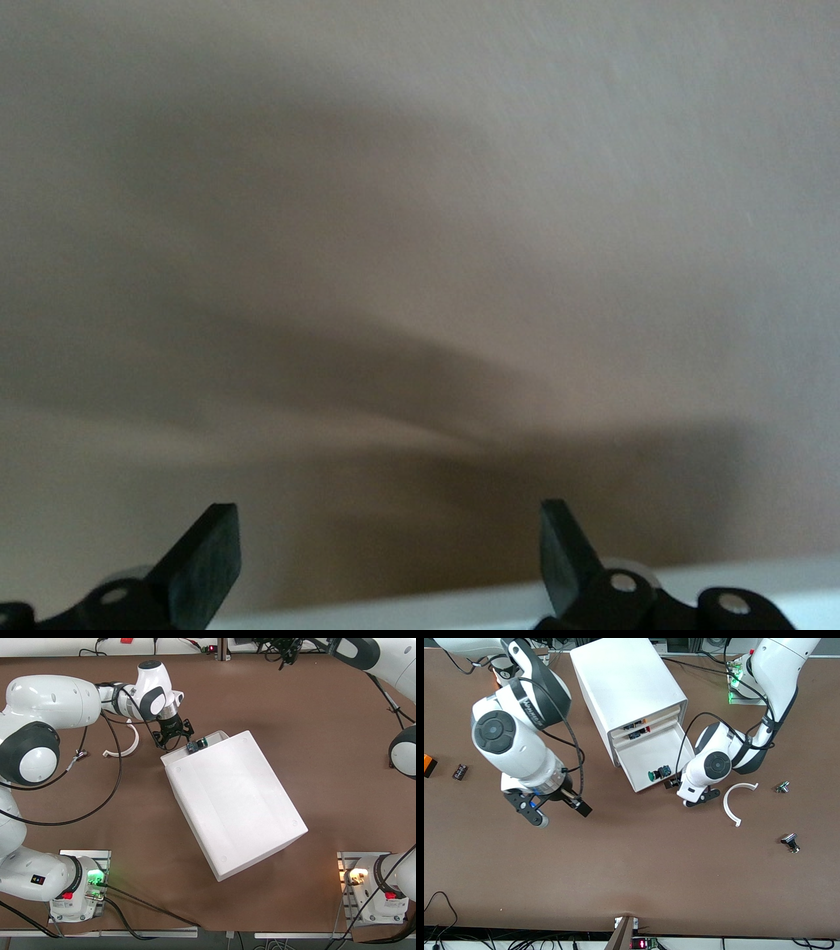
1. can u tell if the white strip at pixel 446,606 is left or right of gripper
Right.
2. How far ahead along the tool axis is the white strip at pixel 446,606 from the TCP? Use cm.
Approx. 4.4 cm.
